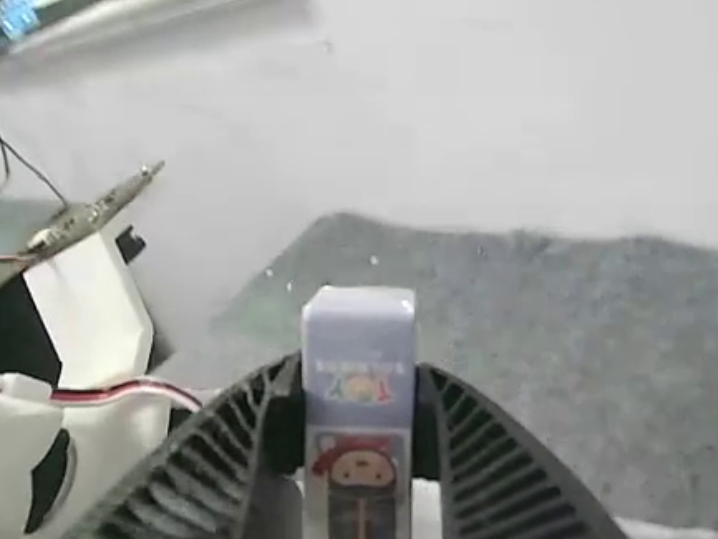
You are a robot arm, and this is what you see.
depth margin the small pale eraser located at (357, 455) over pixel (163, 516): 3.3 cm.
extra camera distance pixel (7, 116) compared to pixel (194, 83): 39.4 cm.
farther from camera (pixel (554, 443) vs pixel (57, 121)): Pixel (57, 121).
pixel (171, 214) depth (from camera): 102.6 cm.
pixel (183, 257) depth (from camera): 109.5 cm.
